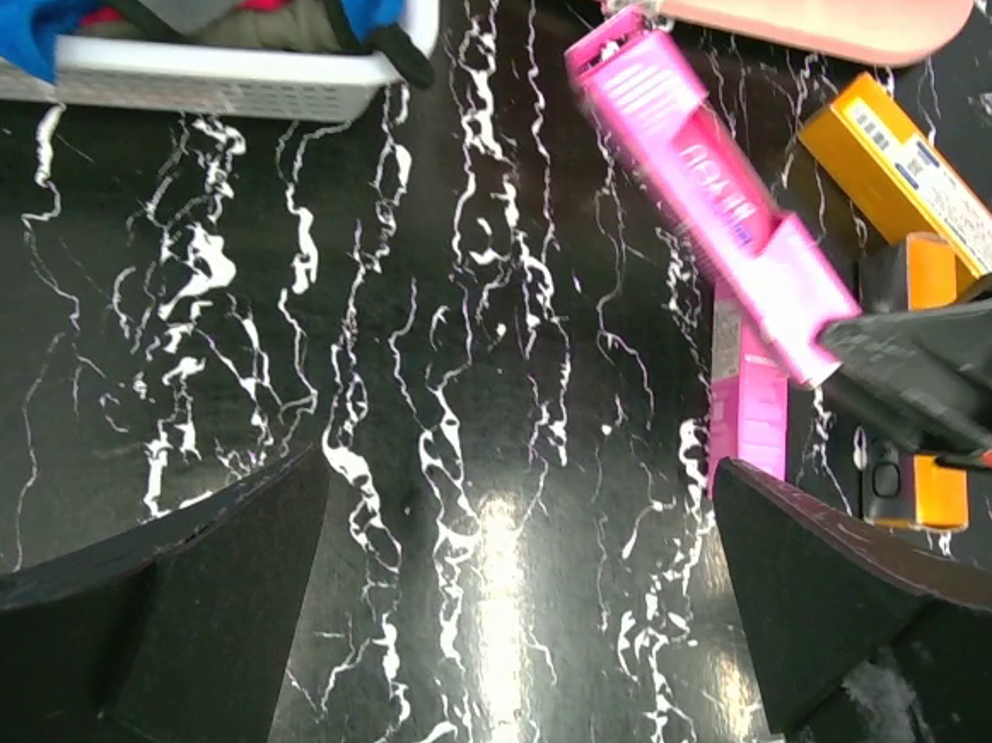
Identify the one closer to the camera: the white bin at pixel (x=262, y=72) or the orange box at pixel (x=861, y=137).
white bin

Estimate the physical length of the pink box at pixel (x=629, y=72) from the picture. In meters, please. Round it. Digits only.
0.18

